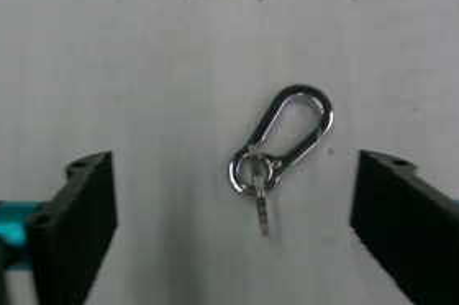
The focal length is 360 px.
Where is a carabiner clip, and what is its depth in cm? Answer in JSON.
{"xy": [277, 164], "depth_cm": 12.9}
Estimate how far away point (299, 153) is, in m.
0.130
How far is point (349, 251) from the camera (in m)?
0.124
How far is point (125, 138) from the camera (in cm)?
13.9
